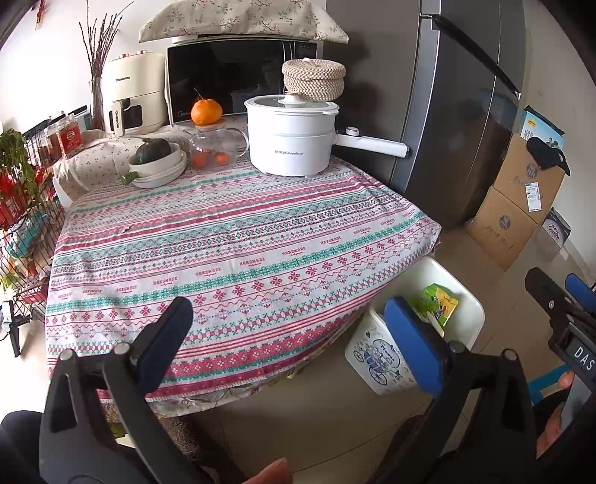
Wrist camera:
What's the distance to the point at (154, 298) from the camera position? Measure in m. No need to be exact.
0.28 m
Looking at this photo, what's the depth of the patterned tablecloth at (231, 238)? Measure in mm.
394 mm
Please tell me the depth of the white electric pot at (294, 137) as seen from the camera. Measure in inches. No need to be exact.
19 in
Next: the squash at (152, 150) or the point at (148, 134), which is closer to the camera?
the squash at (152, 150)
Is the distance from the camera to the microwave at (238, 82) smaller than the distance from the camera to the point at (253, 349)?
no
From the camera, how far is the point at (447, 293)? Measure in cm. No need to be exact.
41 cm
